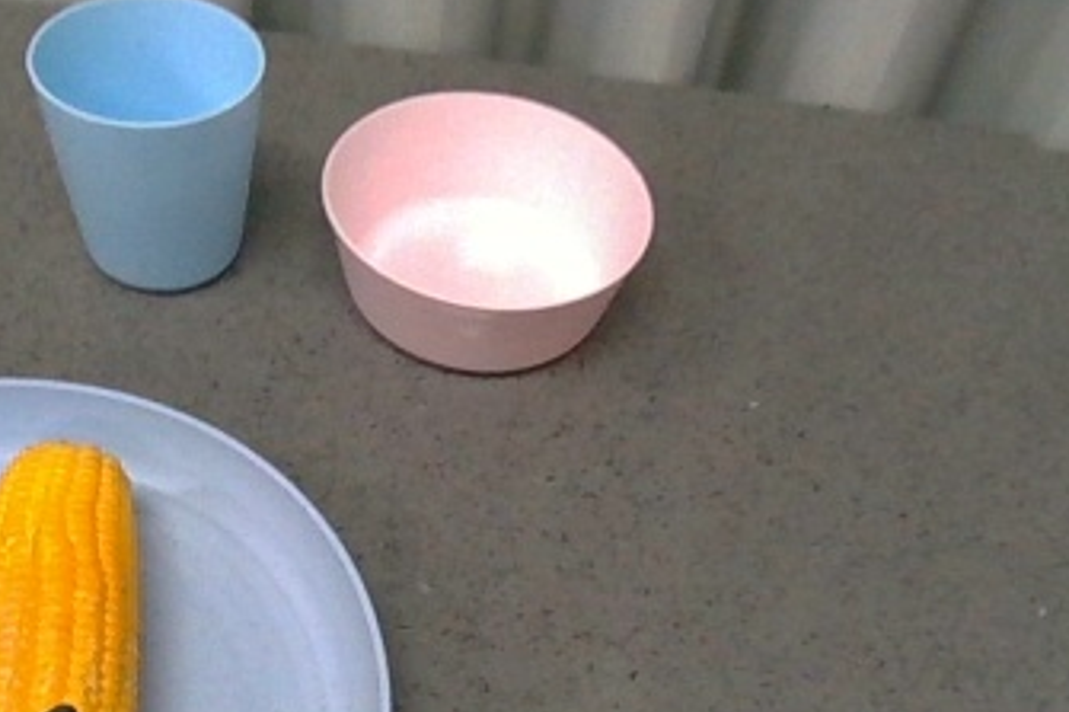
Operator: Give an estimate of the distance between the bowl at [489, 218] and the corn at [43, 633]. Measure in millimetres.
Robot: approximately 264 millimetres
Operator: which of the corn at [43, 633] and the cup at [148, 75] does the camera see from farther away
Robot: the cup
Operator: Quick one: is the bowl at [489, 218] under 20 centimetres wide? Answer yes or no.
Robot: yes
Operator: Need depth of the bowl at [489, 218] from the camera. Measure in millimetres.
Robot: approximately 508 millimetres
